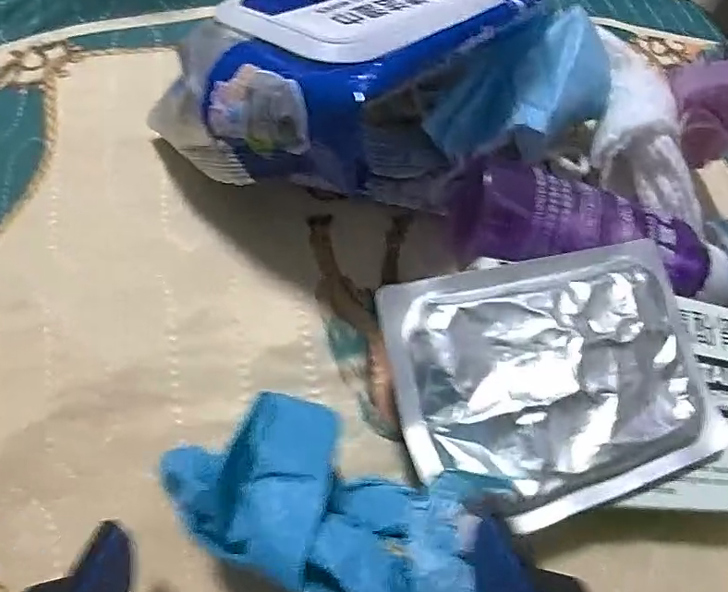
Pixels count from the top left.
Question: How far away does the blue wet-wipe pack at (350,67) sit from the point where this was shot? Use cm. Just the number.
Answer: 13.5

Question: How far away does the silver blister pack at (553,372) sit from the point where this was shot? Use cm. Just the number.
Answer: 13.7

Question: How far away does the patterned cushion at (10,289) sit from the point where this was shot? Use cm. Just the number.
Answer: 15.3

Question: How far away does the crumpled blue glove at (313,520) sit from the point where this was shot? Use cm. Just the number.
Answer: 10.3

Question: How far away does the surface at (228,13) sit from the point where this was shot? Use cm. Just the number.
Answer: 15.8

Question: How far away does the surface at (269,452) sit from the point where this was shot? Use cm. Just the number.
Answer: 11.0

